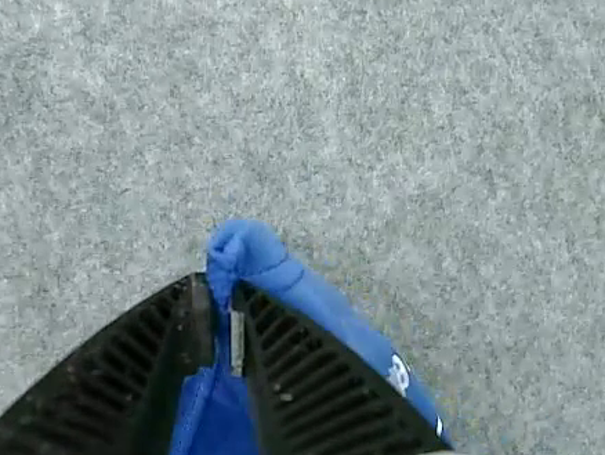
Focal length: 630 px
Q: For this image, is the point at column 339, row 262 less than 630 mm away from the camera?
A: Yep.
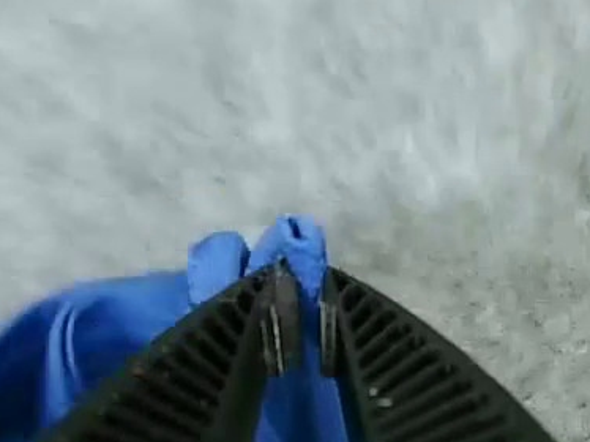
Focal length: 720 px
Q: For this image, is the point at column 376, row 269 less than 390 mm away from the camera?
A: Yep.
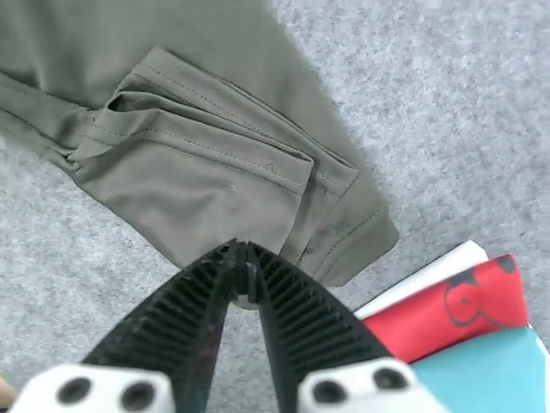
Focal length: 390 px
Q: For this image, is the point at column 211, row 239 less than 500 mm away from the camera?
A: Yep.
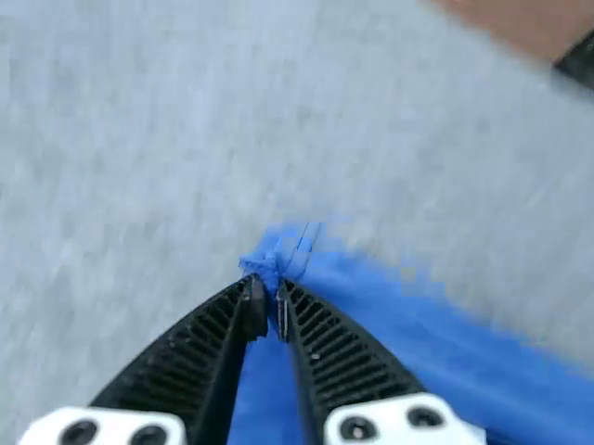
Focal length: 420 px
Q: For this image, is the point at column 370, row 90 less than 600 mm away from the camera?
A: Yep.
